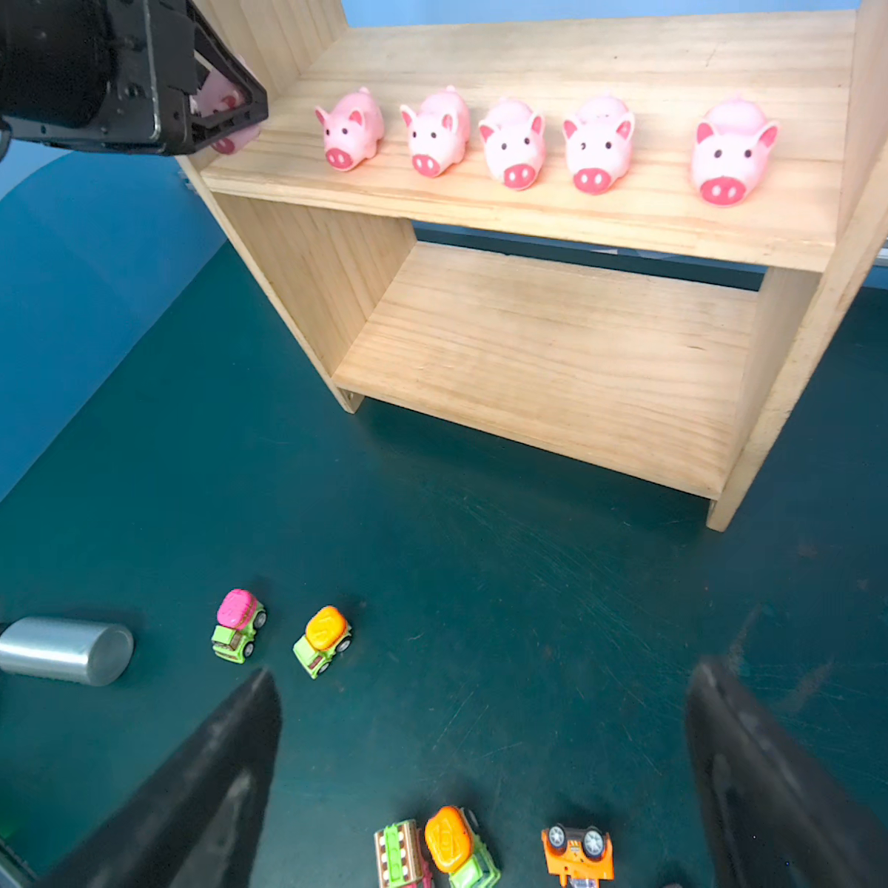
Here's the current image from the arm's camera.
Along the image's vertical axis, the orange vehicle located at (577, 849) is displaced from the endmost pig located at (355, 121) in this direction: down.
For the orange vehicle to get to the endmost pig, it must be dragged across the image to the left.
